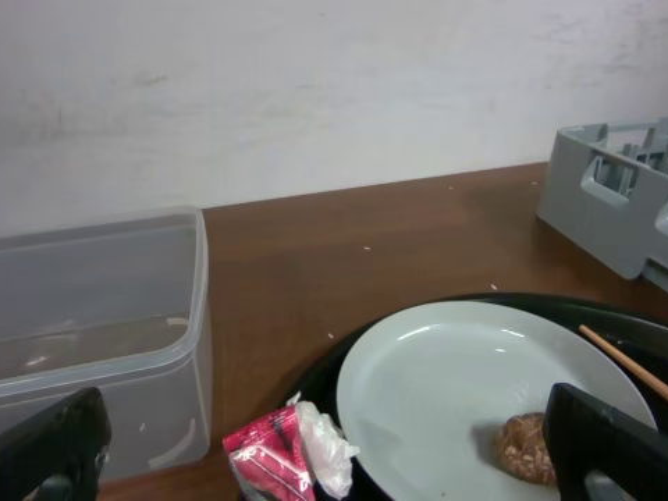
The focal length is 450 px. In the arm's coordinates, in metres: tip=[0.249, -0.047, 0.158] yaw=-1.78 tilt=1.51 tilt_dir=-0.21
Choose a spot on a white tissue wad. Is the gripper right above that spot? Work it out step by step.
White tissue wad: at (330, 452)
Spot straight below the gripper: below the image
Error right in the image ≈ -0.006 m
Error up in the image ≈ 0.086 m
Image right, in the arm's axes = (cos(yaw), sin(yaw)) = (cos(-1.78), sin(-1.78)) = (-0.208, -0.978)
Image up, in the arm's axes = (-sin(yaw), cos(yaw)) = (0.978, -0.208)
Move = error right × image right + error up × image up = -0.006 × (-0.208, -0.978) + 0.086 × (0.978, -0.208) = (0.085, -0.012) m
Target = tip + move = (0.249, -0.047) + (0.085, -0.012) = (0.334, -0.059) m
Length of the move = √(0.085² + (-0.012)²) = 0.086 m
Lined up (within 0.02 m)? 0.086 ≥ 0.02, so no
